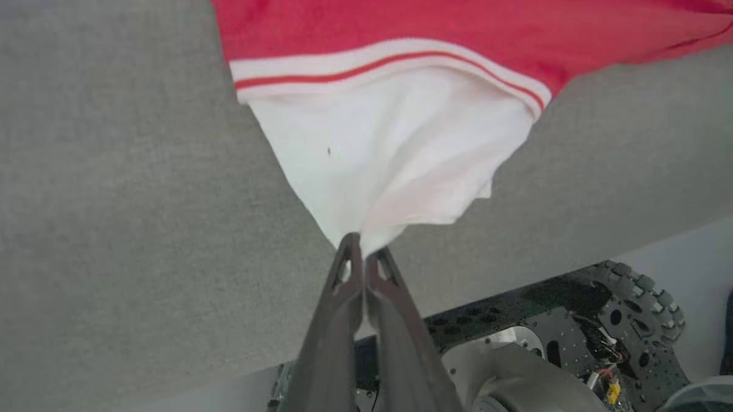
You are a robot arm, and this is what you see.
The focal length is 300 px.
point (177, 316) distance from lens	15 cm
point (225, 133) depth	14 cm
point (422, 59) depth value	14 cm
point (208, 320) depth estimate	16 cm
